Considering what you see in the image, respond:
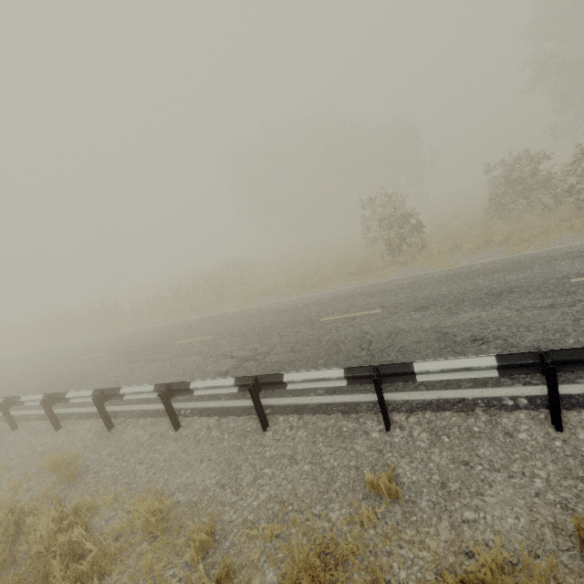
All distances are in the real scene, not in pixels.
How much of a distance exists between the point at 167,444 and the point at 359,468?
12.0ft

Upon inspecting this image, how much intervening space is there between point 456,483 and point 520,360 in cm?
164

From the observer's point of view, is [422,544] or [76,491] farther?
[76,491]

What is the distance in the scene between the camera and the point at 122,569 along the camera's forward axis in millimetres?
3371

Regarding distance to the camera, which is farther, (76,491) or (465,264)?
(465,264)

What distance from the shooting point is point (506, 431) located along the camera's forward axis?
11.9 feet

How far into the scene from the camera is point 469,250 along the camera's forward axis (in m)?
11.8

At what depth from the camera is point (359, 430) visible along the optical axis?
437 centimetres

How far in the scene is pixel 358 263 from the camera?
1509cm

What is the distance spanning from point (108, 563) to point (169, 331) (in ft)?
34.3

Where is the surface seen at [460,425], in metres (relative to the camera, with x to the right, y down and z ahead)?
(2.25, 1.79, 3.91)

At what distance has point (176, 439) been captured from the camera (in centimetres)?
552

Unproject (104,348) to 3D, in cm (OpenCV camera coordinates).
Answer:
(-886, 265, 1379)

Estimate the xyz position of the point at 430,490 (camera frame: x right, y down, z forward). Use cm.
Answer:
(152, 219, 322)

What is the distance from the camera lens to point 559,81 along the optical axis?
82.6 ft

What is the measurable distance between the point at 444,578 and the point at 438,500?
2.82 ft

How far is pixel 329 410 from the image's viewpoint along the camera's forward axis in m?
4.91

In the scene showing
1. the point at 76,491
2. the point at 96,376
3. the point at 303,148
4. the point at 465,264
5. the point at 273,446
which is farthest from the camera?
the point at 303,148

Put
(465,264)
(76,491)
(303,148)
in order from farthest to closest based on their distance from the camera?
(303,148), (465,264), (76,491)

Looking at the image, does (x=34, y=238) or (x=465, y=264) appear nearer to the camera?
(x=465, y=264)

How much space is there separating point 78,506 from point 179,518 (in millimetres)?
1769

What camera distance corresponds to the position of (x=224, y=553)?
3.22 meters
